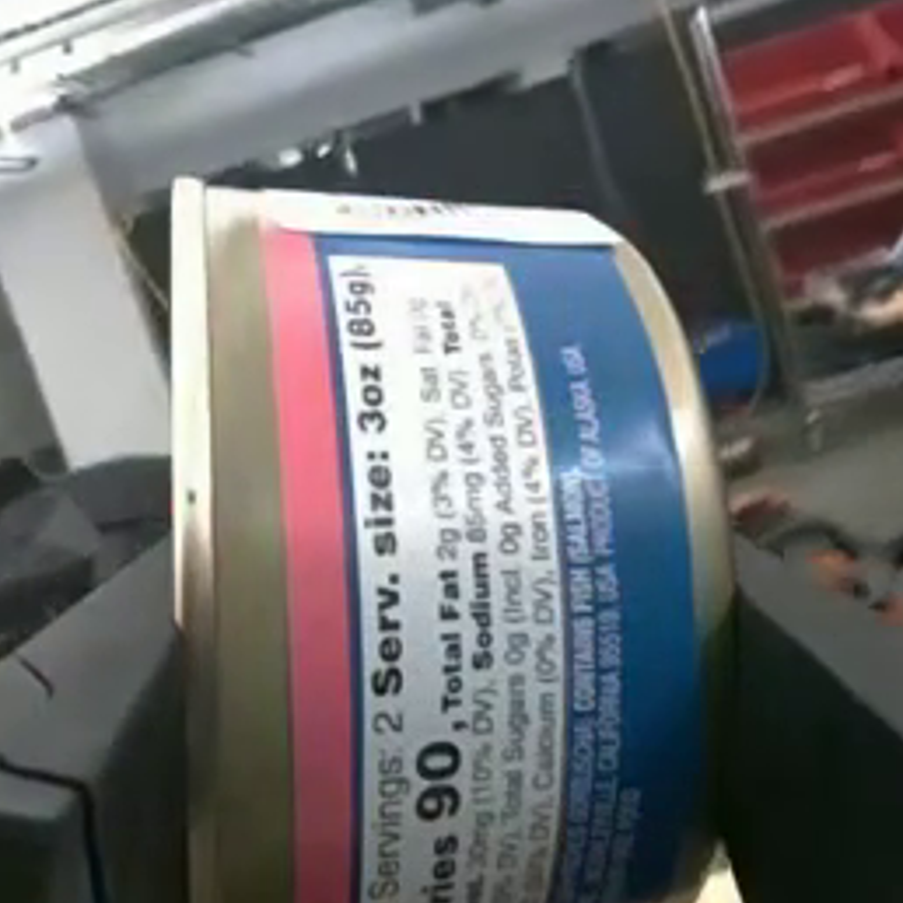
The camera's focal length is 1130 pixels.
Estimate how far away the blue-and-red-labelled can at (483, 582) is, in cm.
9.1
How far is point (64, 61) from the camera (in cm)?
504.1
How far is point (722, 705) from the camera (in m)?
0.09
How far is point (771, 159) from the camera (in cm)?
432.5
